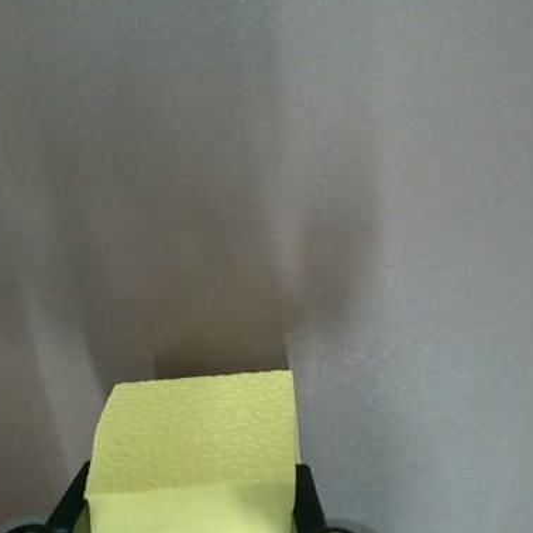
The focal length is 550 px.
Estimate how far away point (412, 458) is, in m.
0.197
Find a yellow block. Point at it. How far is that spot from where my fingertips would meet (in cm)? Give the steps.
Where the fingertips would meet: at (195, 511), depth ≈ 16.4 cm
Yellow block: at (189, 492), depth ≈ 12.9 cm
Ahead = object depth - fingertip depth = 12.9 - 16.4 = -3.5 cm
Right of the fingertips ≈ 0.1 cm
Down from the fingertips ≈ -1.8 cm
Straight-line distance = √(ahead² + right² + down²) = √((-3.5)² + 0.1² + (-1.8)²) = 3.9 cm
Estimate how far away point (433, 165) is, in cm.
16.5
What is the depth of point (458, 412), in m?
0.190
